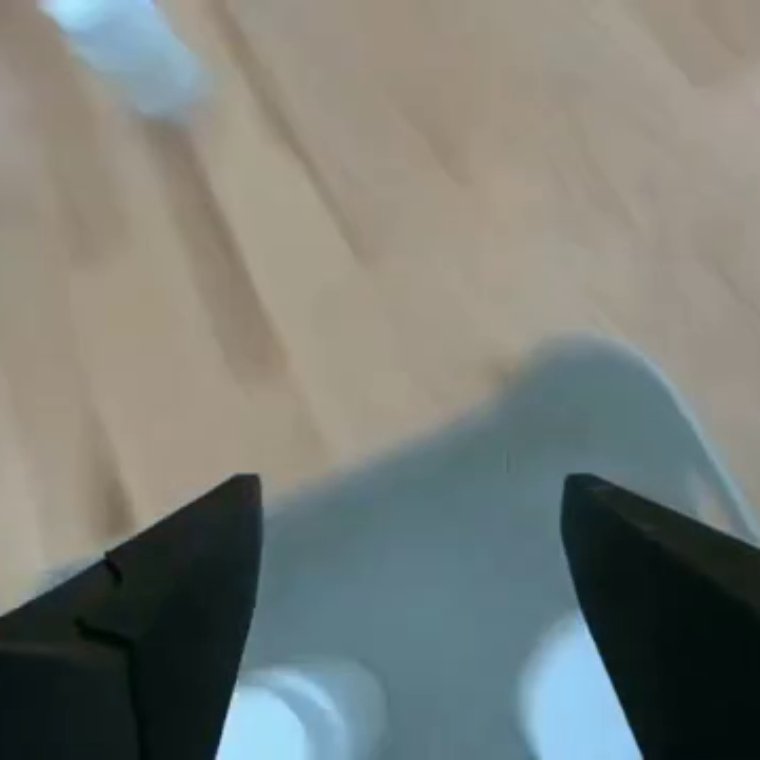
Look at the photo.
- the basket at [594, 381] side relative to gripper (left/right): Right
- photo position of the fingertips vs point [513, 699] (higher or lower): Higher
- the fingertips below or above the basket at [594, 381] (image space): Below
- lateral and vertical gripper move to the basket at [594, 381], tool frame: 7.5 centimetres to the right / 2.6 centimetres down
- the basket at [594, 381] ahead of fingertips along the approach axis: 12.2 centimetres
